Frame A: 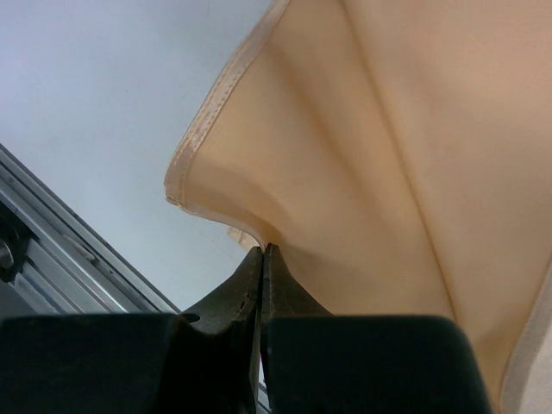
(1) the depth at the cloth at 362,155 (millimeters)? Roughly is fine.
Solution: 160 millimeters.
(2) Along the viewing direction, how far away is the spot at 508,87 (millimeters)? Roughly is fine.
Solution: 133 millimeters.
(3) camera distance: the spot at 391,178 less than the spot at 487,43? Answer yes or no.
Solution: No.
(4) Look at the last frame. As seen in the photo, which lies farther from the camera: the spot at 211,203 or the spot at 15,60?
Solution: The spot at 15,60.
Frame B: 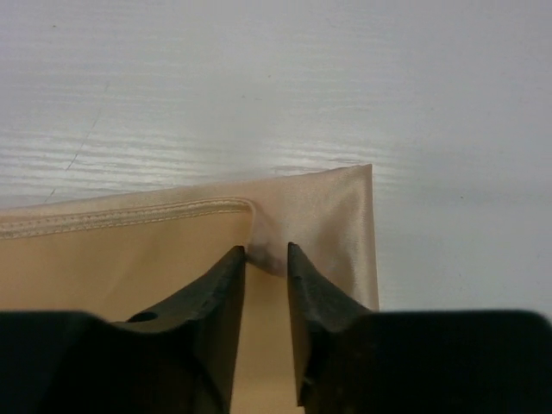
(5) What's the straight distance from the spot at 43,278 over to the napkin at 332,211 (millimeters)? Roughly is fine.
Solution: 146 millimeters.
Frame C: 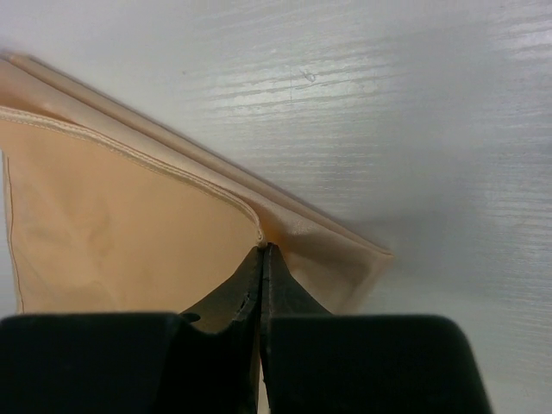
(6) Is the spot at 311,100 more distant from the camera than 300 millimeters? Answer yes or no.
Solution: No.
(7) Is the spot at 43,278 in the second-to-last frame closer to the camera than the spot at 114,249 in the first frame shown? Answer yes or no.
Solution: Yes.
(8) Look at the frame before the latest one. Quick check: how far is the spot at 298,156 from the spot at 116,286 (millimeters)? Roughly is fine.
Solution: 111 millimeters.
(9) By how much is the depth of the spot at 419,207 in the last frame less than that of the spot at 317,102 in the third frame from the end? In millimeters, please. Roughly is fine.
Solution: 25 millimeters.
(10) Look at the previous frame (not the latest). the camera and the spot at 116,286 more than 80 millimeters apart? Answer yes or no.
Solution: Yes.
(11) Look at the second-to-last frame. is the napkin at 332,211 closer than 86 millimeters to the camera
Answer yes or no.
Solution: No.
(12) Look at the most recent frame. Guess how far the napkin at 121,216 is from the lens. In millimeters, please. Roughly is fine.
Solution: 202 millimeters.
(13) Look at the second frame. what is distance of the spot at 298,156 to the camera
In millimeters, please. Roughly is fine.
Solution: 173 millimeters.
